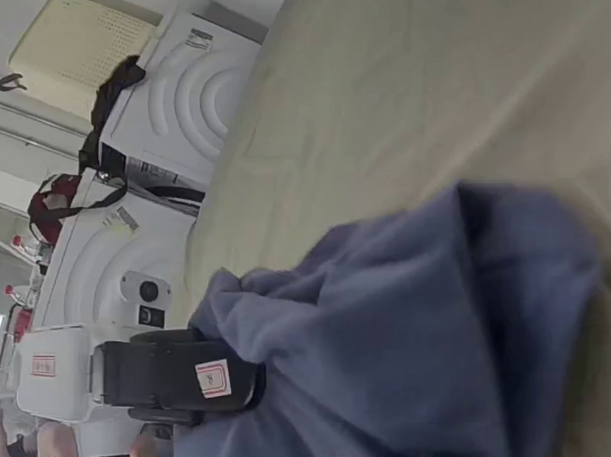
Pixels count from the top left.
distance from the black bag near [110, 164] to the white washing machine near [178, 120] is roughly 232 mm
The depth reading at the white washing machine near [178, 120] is 1130 mm.
